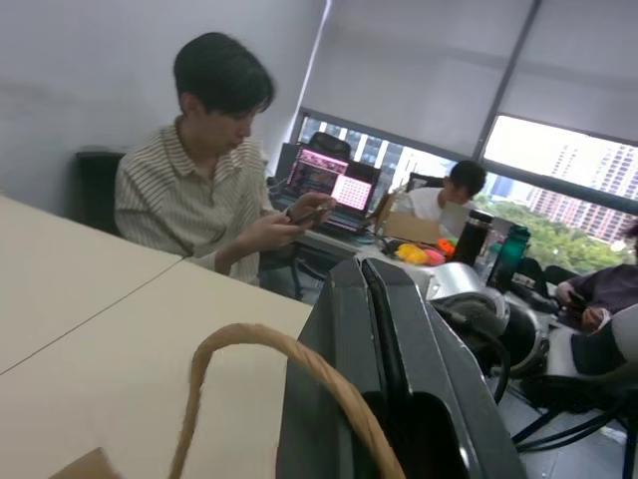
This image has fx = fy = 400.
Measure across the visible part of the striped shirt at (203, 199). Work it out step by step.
Physical span ~ 39.6 cm
Edge pixels: (117, 182), (268, 212)
Apparent span = sqrt((268 - 117)**2 + (212 - 182)**2) = 154 px
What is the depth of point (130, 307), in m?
0.522
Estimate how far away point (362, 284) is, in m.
0.079
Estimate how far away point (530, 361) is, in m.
0.356
